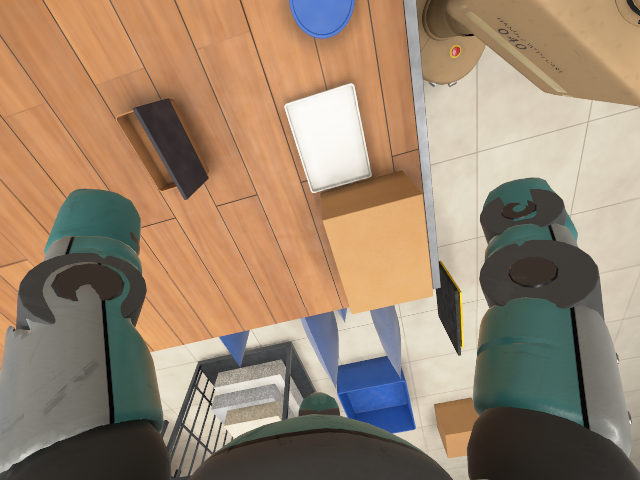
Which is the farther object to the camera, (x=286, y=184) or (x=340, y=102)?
(x=286, y=184)

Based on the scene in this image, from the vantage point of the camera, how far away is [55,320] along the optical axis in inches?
2.27

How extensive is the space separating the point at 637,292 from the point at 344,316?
2.433 metres

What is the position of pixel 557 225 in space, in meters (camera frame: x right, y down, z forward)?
(0.062, -0.004, 0.077)

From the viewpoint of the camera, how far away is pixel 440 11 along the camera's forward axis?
1.002 metres

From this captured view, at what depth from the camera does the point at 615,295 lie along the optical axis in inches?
91.35

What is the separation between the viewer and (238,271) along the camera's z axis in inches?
35.72

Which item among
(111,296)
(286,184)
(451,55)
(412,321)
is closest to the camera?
(111,296)

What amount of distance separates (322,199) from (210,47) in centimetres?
39.8

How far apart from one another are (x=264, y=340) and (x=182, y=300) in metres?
1.640

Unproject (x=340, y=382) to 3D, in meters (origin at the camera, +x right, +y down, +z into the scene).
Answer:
(0.176, 1.226, 2.527)

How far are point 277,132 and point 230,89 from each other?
0.436 feet

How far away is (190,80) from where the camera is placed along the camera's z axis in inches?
25.05

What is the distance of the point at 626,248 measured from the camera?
6.837ft

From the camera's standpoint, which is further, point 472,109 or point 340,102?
point 472,109

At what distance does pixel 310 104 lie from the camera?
0.665 metres

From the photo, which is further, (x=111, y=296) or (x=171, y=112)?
(x=171, y=112)

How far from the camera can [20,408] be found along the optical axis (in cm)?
4.8

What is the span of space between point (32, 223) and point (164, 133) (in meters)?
0.560

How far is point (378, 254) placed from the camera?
695 mm

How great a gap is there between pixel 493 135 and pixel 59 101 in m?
1.863

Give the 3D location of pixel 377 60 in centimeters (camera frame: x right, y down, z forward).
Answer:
(12.3, -38.3, 62.8)

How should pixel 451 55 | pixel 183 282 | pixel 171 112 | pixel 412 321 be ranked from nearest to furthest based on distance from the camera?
1. pixel 171 112
2. pixel 183 282
3. pixel 451 55
4. pixel 412 321
